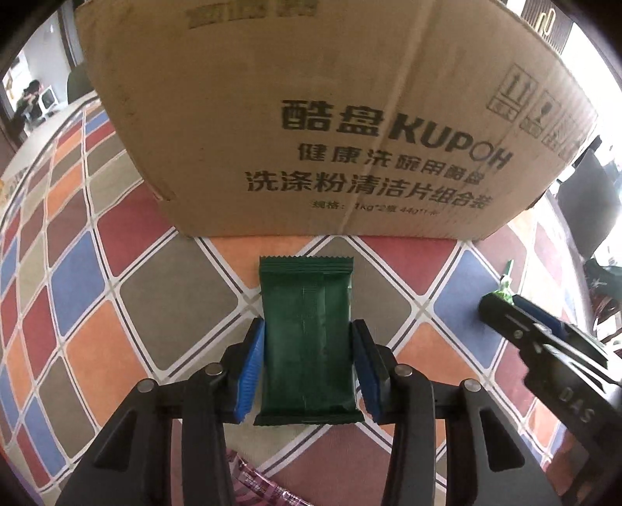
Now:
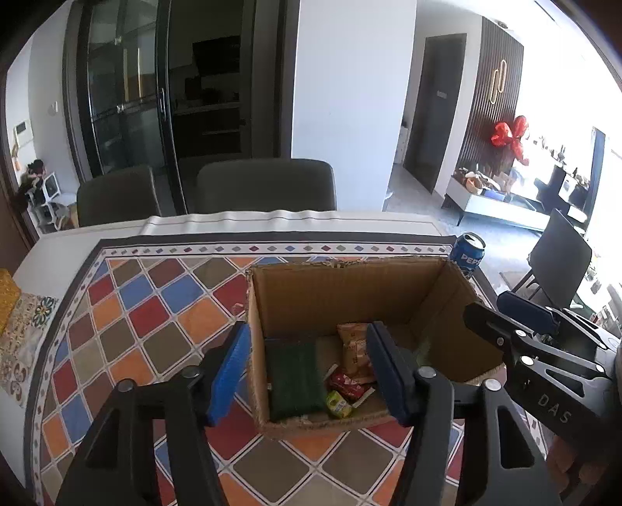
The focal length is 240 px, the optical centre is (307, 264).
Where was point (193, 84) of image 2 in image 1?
out of view
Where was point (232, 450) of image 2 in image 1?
[127, 259]
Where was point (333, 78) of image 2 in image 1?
out of view
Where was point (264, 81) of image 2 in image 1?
out of view
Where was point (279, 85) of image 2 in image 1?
out of view
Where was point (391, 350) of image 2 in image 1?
on the gripper
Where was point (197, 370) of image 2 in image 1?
on the gripper
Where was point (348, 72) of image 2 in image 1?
out of view
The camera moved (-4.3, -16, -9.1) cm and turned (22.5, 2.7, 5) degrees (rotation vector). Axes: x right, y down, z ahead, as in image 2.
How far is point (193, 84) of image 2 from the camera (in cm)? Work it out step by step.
In image 1: out of view, so can't triangulate
Depth by eye ≈ 232.4 cm
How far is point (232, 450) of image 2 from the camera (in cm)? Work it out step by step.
In image 1: (127, 259)
Lens distortion: too large to triangulate
Depth by eye ≈ 20.7 cm
